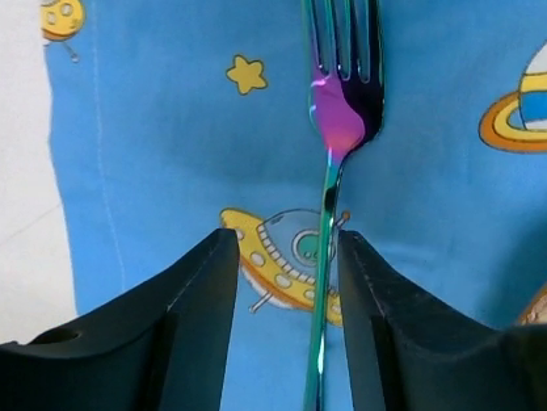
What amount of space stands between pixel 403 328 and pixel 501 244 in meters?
0.076

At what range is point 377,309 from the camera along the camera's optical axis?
0.285ft

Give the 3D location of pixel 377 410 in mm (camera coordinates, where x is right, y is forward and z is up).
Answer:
(15, 75, -30)

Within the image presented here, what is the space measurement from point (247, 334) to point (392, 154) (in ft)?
0.311

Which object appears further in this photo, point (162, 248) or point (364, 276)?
point (162, 248)

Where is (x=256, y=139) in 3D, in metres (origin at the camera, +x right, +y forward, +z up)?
(-0.005, 0.159, 0.020)

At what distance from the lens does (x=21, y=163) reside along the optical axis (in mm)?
219

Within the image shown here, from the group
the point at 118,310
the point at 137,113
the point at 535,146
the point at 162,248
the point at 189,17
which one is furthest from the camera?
the point at 162,248

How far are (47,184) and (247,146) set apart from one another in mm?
103

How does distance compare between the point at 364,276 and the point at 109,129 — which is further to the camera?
the point at 109,129

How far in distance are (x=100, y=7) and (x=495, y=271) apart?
0.147m

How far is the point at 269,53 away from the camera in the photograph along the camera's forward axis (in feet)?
0.478

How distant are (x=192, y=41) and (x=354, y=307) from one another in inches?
3.81

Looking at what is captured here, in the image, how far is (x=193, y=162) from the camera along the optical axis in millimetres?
174

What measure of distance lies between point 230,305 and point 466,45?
0.299ft

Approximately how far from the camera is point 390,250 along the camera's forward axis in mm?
154

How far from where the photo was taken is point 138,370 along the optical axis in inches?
2.59

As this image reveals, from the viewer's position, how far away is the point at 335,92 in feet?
0.456

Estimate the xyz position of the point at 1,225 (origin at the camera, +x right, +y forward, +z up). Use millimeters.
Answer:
(-125, 243, -9)

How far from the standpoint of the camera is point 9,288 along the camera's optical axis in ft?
0.859

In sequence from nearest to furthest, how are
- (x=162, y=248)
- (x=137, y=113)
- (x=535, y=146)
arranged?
1. (x=535, y=146)
2. (x=137, y=113)
3. (x=162, y=248)

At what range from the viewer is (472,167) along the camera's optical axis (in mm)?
133

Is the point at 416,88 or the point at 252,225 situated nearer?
the point at 416,88
